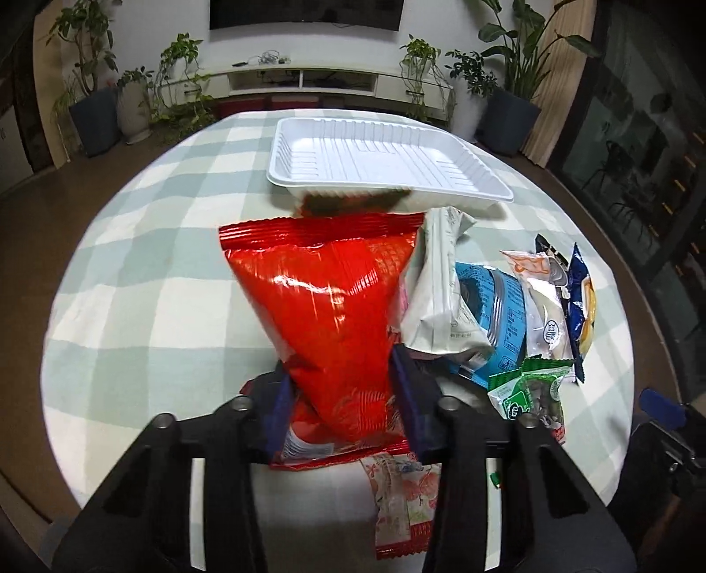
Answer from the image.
What's the range from the camera to the red snack bag at [326, 299]?
a. 9 centimeters b. 4 centimeters
=> a
What's the range from the camera to point [498, 170]?
a. 10 centimeters b. 92 centimeters c. 44 centimeters d. 21 centimeters
=> c
What's the range from the camera to point [531, 85]?
a. 143 centimeters b. 70 centimeters c. 100 centimeters d. 204 centimeters
=> a
What's the range from the camera to the checked tablecloth at [132, 273]?
a. 39 centimeters b. 19 centimeters
=> b
What's the range from the camera to point [339, 398]?
a. 9 centimeters b. 55 centimeters c. 17 centimeters d. 31 centimeters
=> a
What's the range from the camera to point [353, 83]?
a. 179 centimeters b. 84 centimeters c. 383 centimeters d. 39 centimeters
=> a
